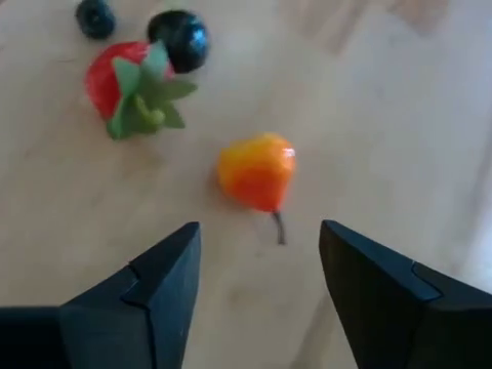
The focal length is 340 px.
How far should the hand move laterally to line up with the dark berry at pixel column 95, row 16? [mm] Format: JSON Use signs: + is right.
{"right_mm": -66}
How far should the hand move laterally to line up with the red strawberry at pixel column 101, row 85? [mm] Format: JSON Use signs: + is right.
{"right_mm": -57}
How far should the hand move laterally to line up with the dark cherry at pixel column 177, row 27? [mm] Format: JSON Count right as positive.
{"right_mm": -33}
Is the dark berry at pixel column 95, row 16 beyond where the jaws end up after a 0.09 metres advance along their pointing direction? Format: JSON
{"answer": false}
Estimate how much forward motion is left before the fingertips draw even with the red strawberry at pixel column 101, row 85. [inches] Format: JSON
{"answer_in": 0.9}
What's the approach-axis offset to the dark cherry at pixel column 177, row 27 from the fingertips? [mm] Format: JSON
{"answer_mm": 45}
